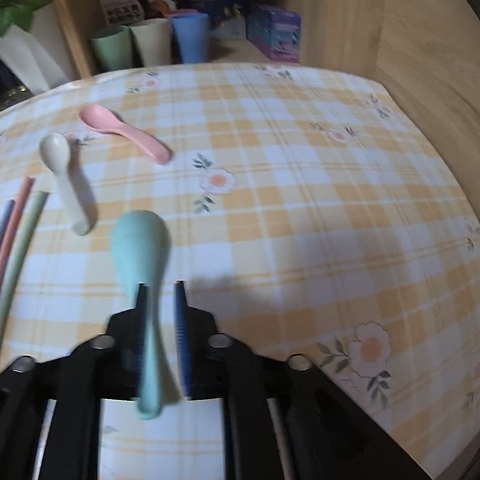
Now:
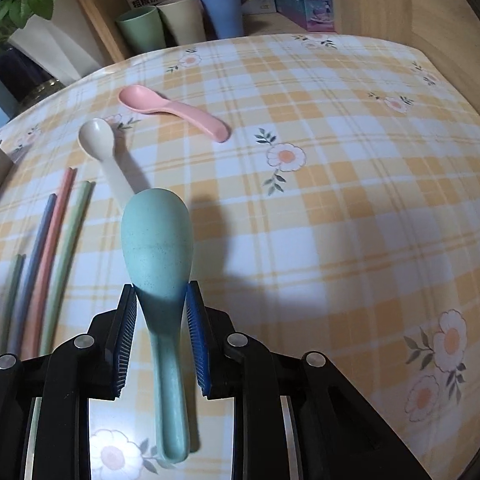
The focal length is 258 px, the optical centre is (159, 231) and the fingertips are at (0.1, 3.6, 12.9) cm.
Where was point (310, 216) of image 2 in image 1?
[230, 234]
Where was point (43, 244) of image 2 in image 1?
[0, 245]
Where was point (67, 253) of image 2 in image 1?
[20, 254]
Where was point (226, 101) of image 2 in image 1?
[174, 126]
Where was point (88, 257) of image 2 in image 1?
[38, 258]
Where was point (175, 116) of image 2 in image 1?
[125, 138]
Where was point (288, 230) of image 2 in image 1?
[209, 244]
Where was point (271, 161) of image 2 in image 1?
[204, 184]
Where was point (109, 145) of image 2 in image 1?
[65, 160]
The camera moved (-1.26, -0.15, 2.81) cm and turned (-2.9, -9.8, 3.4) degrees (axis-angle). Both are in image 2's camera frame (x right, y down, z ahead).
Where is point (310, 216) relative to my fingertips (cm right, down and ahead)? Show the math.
In image 1: (230, 234)
Lens distortion: too large to triangulate
Estimated depth ≈ 13.9 cm
Right of the camera ≈ 9.3 cm
Down from the camera ≈ -0.9 cm
Offset = (right, down, depth) - fingertips = (9.3, -0.9, 13.9) - (0.1, 3.6, 12.9) = (9.2, -4.5, 1.0) cm
Between the fingers? no
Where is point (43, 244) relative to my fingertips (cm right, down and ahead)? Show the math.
In image 1: (0, 245)
Lens distortion: too large to triangulate
Estimated depth ≈ 20.8 cm
Right of the camera ≈ -10.0 cm
Down from the camera ≈ 1.1 cm
Offset = (right, down, depth) - fingertips = (-10.0, 1.1, 20.8) - (0.1, 3.6, 12.9) = (-10.1, -2.5, 7.9) cm
Between the fingers? no
